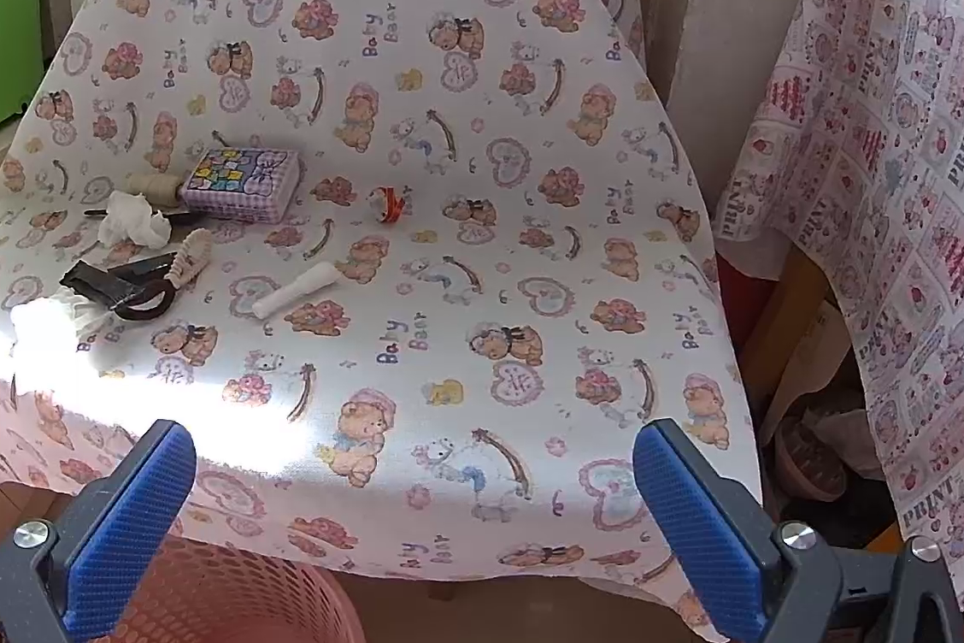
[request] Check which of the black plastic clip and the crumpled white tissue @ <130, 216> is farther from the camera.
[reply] the crumpled white tissue
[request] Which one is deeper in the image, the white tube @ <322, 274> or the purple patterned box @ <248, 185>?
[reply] the purple patterned box
